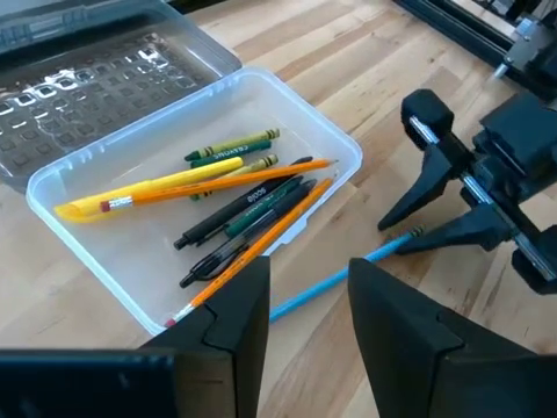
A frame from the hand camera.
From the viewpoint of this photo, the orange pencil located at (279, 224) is 28.7 cm away.
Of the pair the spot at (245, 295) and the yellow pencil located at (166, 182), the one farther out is the yellow pencil located at (166, 182).
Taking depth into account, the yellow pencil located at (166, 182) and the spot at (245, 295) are 21.6 cm apart.
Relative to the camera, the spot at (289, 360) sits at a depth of 24.3 cm.
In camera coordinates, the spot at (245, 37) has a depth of 43.8 cm.
